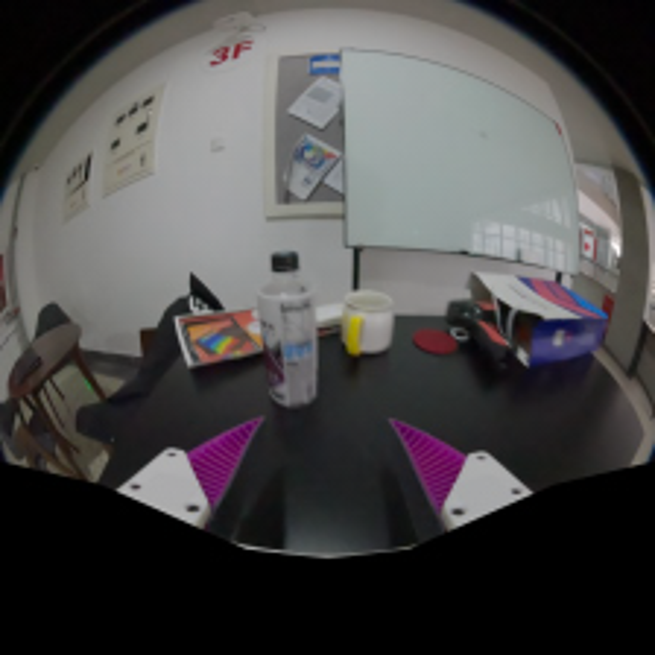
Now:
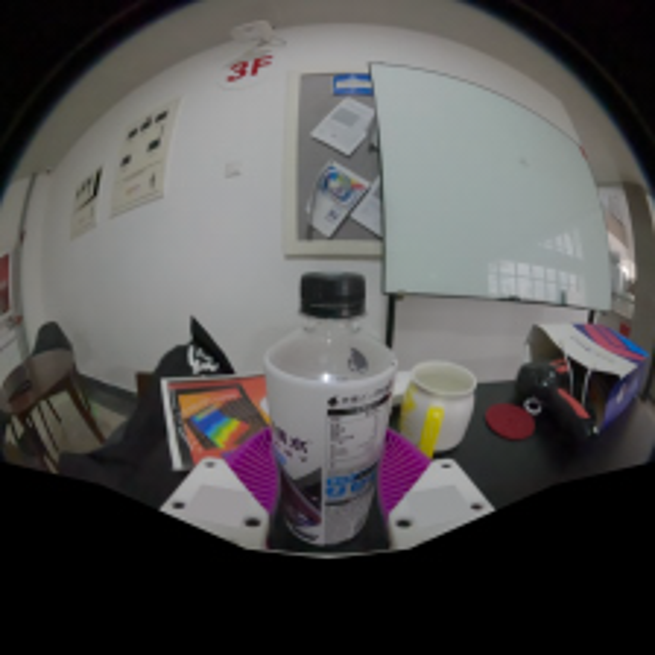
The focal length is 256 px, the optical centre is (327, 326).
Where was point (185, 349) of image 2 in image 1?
[186, 299]
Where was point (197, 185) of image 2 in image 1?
[185, 161]
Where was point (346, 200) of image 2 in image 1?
[319, 167]
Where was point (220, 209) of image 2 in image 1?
[207, 180]
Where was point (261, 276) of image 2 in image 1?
[245, 237]
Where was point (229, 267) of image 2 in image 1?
[216, 231]
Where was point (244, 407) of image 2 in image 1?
[235, 330]
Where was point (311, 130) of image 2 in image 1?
[288, 107]
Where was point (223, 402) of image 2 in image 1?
[220, 328]
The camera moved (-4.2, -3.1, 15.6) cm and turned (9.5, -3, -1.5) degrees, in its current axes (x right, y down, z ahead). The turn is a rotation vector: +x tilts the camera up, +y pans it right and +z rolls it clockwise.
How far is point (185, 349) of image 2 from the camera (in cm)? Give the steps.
Same point in image 1: (186, 299)
Lens distortion: too large to triangulate
Depth ≈ 55.9 cm
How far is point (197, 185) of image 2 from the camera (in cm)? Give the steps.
Same point in image 1: (185, 161)
Lens distortion: too large to triangulate
Depth ≈ 101.9 cm
